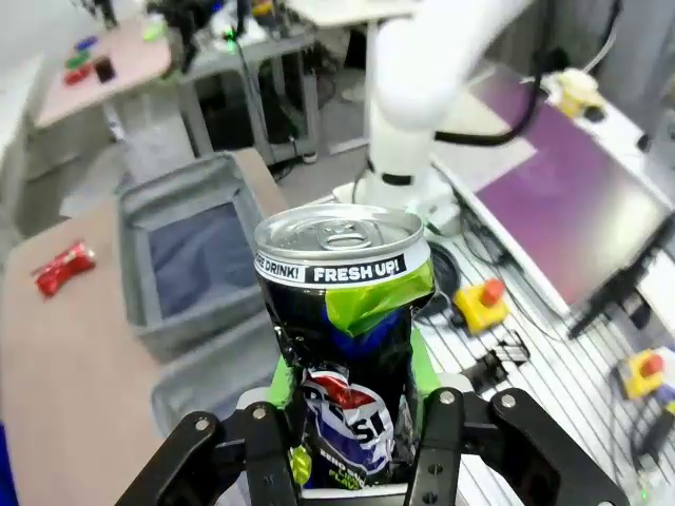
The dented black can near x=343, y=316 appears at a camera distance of 10.4 centimetres.
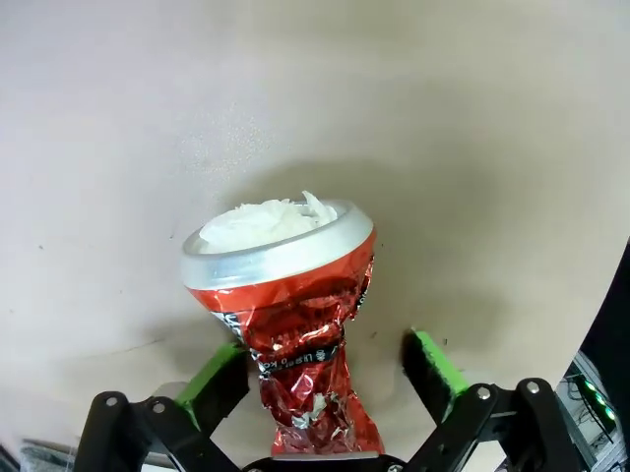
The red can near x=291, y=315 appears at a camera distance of 8.7 centimetres.
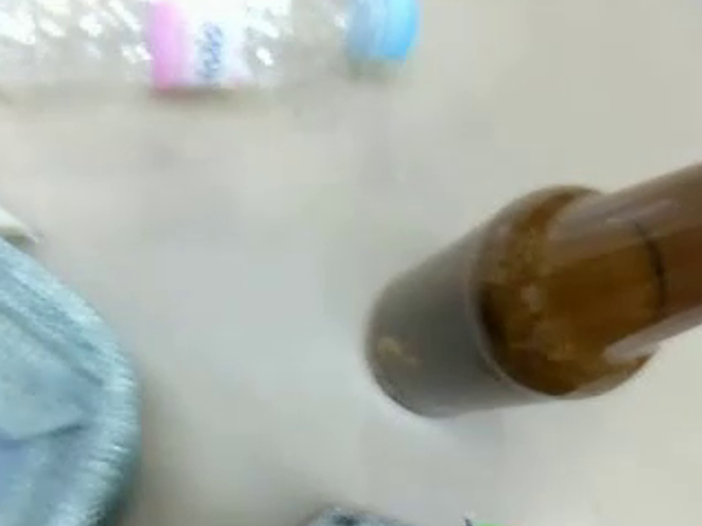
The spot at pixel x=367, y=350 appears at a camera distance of 29.4 centimetres.
